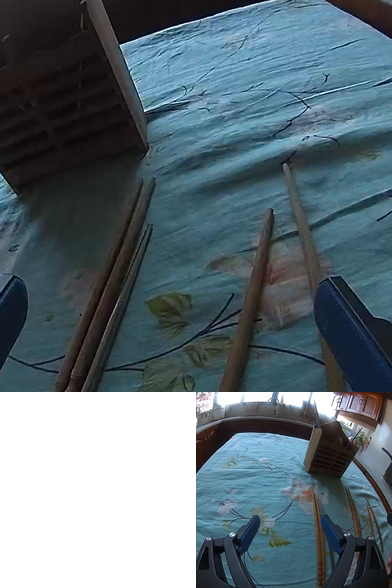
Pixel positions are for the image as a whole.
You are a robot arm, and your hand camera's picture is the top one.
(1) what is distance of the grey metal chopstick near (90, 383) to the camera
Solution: It's roughly 16.9 cm from the lens.
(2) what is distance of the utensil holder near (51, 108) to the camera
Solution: It's roughly 28.6 cm from the lens.
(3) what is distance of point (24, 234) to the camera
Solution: It's roughly 28.0 cm from the lens.
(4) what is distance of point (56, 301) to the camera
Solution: It's roughly 22.0 cm from the lens.
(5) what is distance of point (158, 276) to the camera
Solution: It's roughly 21.5 cm from the lens.
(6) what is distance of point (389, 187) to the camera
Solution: It's roughly 20.9 cm from the lens.
